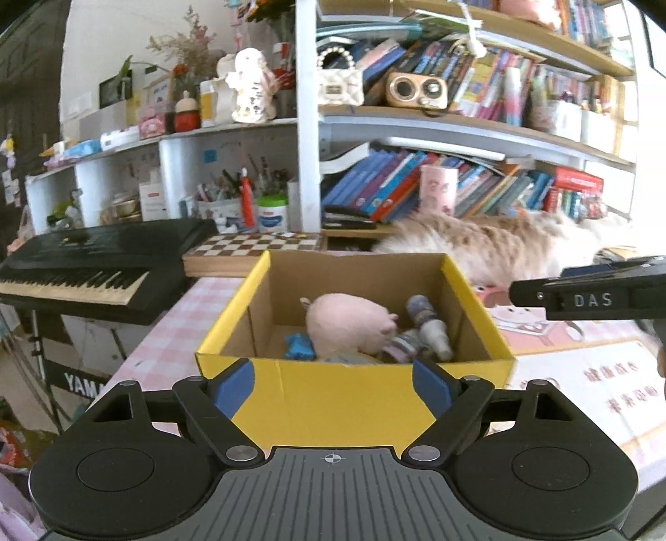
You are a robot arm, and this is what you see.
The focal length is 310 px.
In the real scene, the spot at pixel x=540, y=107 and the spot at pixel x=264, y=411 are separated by 0.840 m, point to point.
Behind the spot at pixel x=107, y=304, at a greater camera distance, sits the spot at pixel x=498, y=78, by 0.086 m.
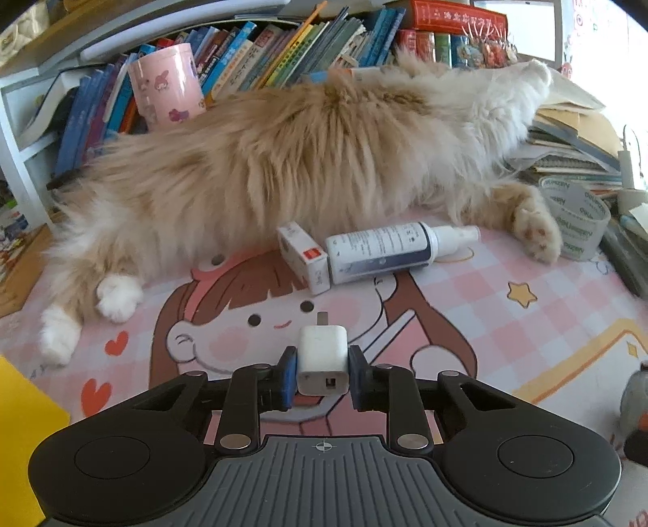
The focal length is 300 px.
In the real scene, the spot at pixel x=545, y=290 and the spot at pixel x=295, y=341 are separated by 0.187 m, point to point.
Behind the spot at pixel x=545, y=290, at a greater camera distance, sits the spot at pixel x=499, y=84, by 0.089 m.
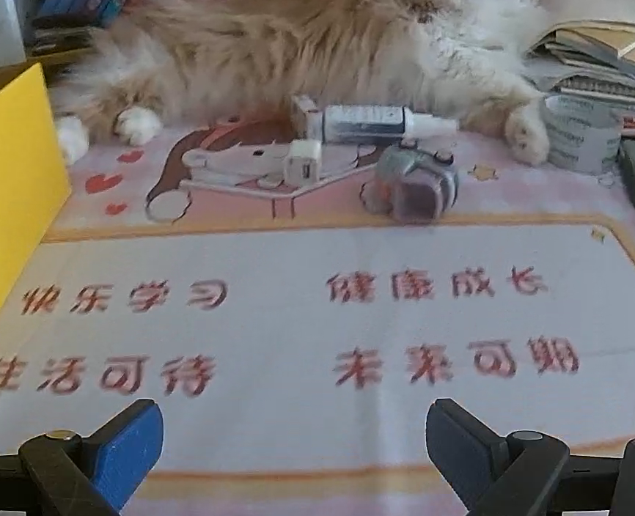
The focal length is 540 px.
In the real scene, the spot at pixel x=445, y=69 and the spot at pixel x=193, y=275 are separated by 0.314 m, point to point.
